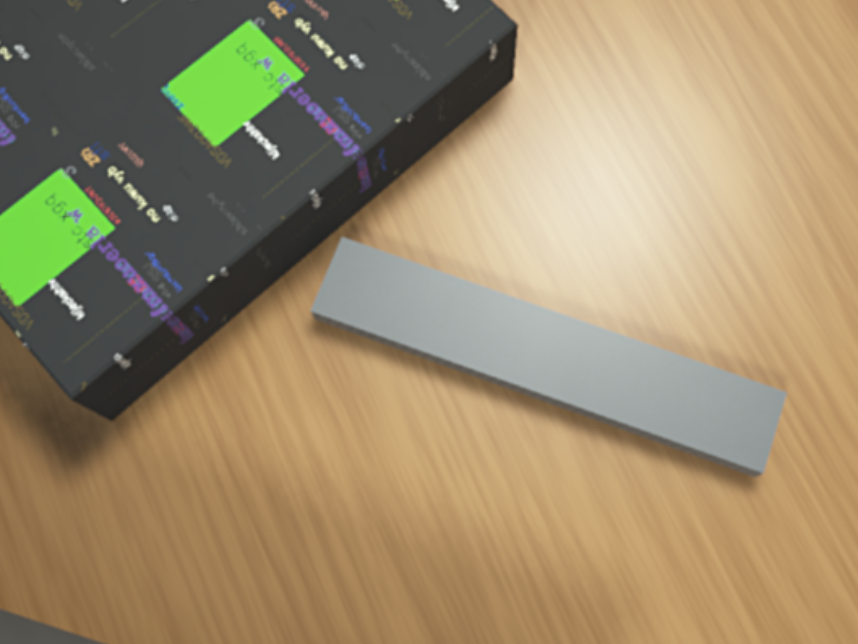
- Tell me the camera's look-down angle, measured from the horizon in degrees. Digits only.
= 74
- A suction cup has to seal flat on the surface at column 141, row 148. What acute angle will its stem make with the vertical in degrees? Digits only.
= 0
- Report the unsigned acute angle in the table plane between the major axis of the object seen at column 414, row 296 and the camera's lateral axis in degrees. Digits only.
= 21
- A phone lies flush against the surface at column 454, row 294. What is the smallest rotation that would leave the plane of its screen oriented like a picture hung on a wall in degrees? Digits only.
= 90
